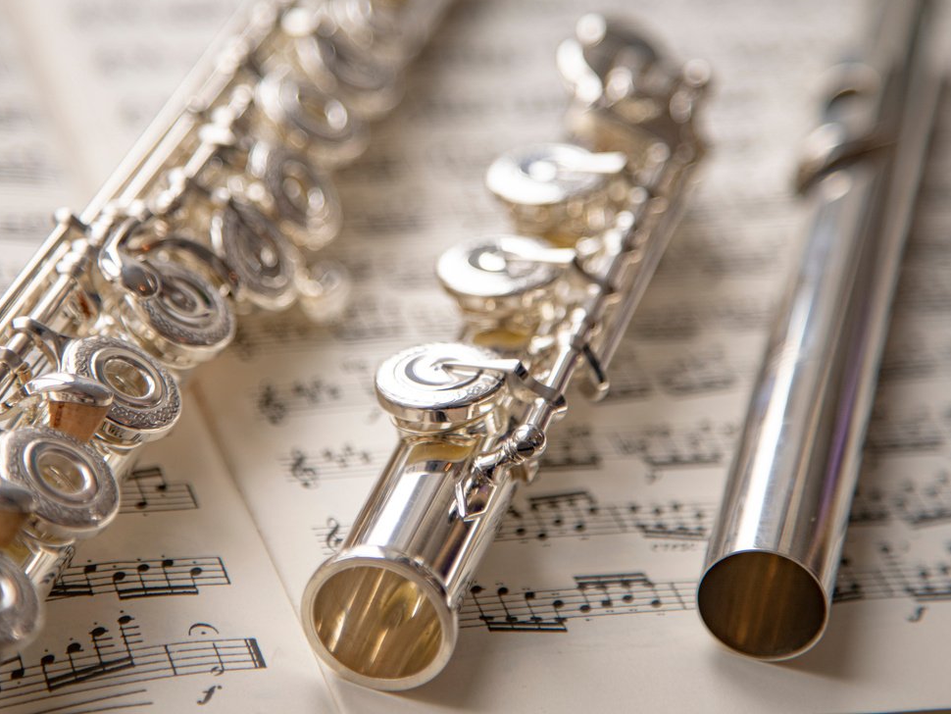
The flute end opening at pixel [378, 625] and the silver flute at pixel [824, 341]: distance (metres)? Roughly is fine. 0.09
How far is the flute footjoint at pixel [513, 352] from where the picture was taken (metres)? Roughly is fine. 0.28
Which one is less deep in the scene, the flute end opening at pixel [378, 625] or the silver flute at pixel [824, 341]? flute end opening
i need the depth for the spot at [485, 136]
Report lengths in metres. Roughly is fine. 0.37
